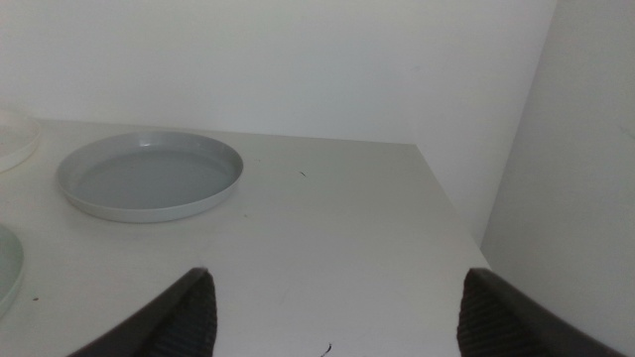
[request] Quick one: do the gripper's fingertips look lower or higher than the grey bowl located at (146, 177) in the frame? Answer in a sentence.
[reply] The gripper's fingertips are lower in the frame.
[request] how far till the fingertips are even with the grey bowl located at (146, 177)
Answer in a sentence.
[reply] Along the gripper's pointing direction, the grey bowl located at (146, 177) lies ahead of the fingertips by 0.367 m.
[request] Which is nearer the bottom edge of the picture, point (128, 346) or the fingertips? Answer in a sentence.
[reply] Point (128, 346) is closer to the bottom edge than the fingertips.
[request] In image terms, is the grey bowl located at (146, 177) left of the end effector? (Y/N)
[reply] Y
